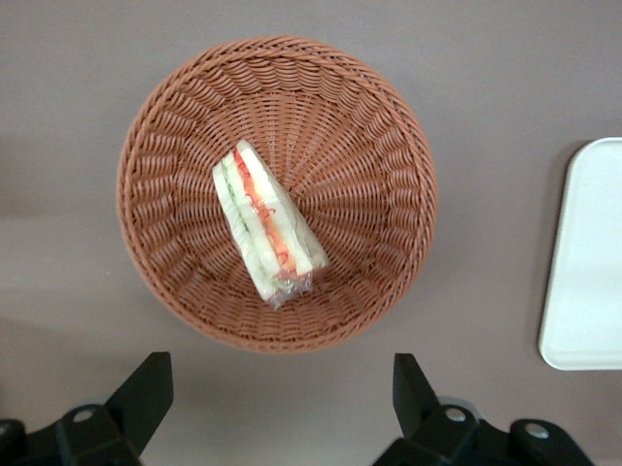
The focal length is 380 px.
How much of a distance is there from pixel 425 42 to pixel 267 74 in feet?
0.507

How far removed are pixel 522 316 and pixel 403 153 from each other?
0.249 metres

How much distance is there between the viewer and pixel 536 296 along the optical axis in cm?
42.7

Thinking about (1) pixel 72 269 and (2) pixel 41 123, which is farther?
(1) pixel 72 269

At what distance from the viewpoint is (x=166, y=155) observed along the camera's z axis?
359 millimetres

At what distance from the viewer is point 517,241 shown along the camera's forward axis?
410 mm

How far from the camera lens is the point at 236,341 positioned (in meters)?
0.377

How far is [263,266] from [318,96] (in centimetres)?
17.9

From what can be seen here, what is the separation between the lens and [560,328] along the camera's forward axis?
0.437 metres

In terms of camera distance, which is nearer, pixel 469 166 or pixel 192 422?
pixel 469 166

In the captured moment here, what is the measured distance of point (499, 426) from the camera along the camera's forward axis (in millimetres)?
474

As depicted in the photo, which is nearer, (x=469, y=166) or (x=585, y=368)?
(x=469, y=166)

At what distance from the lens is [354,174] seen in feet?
1.233

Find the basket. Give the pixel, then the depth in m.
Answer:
[380, 127], 0.345 m

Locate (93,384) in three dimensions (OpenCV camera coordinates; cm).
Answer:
(-26.7, 17.8, 45.4)

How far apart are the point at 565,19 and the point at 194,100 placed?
0.354 metres

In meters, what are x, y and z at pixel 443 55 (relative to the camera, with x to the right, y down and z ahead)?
(0.125, -0.176, 0.361)

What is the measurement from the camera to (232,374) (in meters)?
0.452
